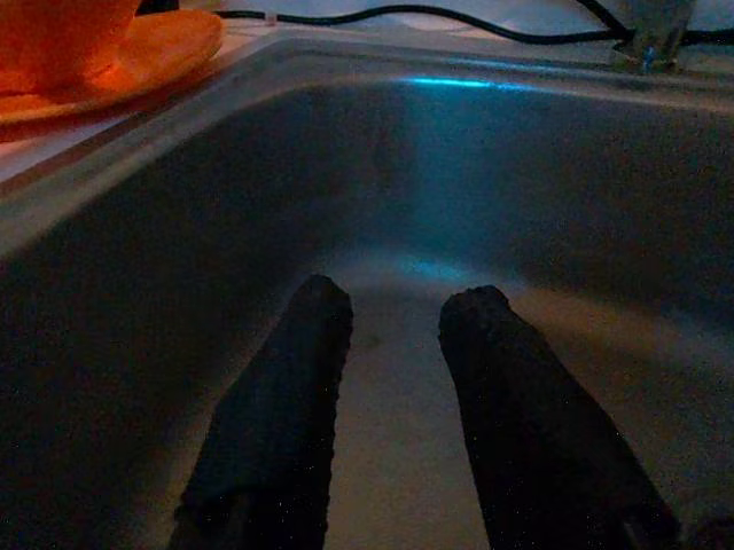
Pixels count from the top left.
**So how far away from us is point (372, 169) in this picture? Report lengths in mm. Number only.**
316

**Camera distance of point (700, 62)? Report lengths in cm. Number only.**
27.3

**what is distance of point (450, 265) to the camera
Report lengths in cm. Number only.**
34.7

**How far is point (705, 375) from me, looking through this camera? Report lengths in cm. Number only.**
30.0

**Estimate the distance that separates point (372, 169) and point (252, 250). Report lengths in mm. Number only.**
98

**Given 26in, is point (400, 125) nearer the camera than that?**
Yes.

